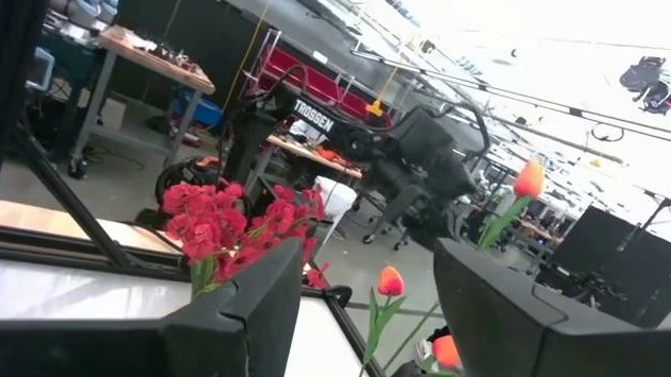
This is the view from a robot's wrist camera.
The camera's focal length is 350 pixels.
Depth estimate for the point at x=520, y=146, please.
~521 centimeters.
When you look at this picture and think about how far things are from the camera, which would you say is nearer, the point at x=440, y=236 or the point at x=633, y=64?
The point at x=440, y=236.
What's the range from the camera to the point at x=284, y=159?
~367 centimeters.
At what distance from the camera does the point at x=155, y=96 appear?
~324 centimeters.
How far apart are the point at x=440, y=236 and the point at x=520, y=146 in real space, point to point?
~553 centimeters.
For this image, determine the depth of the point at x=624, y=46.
~352 centimeters.
